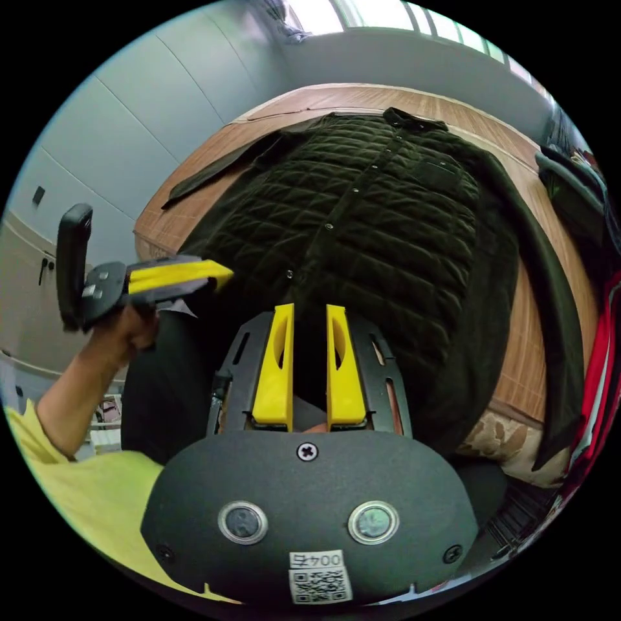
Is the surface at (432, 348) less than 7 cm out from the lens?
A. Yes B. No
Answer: B.
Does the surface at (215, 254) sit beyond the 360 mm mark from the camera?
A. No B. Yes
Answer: A.
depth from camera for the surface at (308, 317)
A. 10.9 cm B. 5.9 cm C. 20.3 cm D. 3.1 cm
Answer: C.
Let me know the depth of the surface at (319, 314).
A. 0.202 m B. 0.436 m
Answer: A.
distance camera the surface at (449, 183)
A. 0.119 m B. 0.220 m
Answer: B.
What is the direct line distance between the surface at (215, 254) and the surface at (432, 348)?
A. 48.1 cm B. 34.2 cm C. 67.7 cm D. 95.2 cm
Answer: B.
